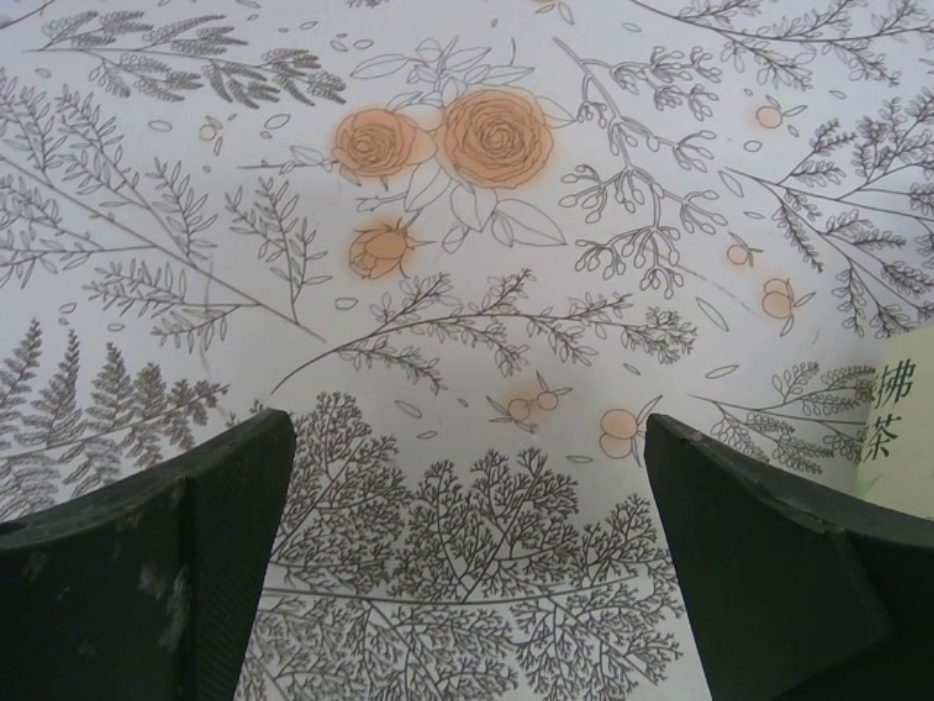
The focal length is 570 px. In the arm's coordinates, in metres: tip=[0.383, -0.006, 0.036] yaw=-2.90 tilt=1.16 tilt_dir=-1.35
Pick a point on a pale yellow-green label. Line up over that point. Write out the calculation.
Pale yellow-green label: at (896, 466)
Going straight down, the gripper lands at: (463, 436)
Gap right in the picture: about 0.107 m
Gap up in the picture: about -0.011 m
Picture right, in the arm's axes = (cos(yaw), sin(yaw)) = (cos(-2.90), sin(-2.90)) = (-0.971, -0.239)
Picture up, in the arm's axes = (-sin(yaw), cos(yaw)) = (0.239, -0.971)
Move = gap right * picture right + gap up * picture up = 0.107 * (-0.971, -0.239) + (-0.011) * (0.239, -0.971) = (-0.107, -0.015) m
New position = tip + move = (0.383, -0.006) + (-0.107, -0.015) = (0.276, -0.021) m
Length of the move = sqrt((-0.107)^2 + (-0.015)^2) = 0.108 m
Lined up to begin with (within 0.02 m)? 0.108 >= 0.02, so no
